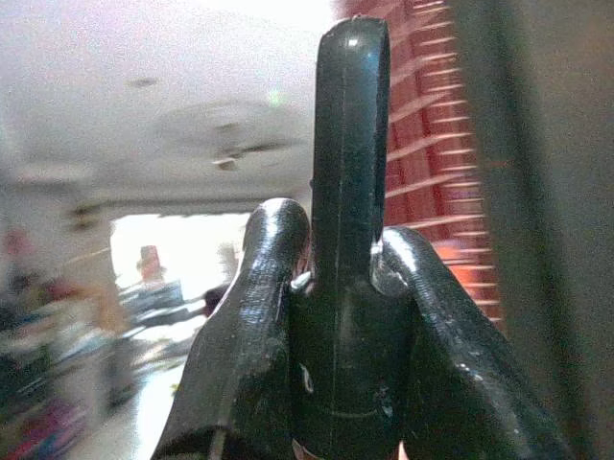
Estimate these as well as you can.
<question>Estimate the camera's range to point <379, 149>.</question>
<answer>roughly 6.3 cm</answer>
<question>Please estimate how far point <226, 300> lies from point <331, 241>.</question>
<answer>roughly 2.0 cm</answer>
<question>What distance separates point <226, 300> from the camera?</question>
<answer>roughly 6.5 cm</answer>
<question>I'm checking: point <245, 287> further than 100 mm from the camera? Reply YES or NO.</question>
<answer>NO</answer>
